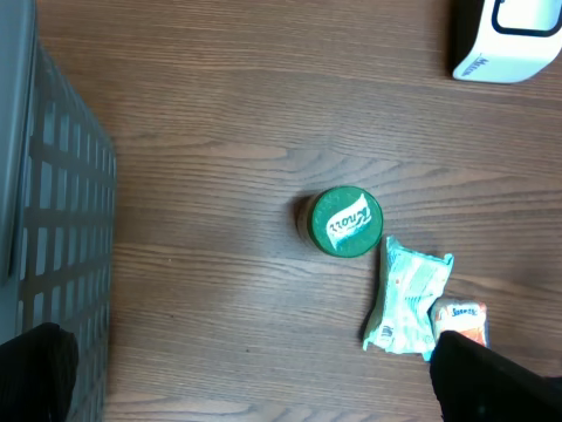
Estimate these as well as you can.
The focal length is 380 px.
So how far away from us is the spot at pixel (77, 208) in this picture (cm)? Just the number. 25.3
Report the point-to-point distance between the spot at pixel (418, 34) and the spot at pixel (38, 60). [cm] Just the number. 41.5
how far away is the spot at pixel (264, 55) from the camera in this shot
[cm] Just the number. 43.1
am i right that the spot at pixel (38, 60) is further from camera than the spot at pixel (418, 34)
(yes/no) No.
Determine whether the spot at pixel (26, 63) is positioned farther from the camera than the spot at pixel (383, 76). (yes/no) No.
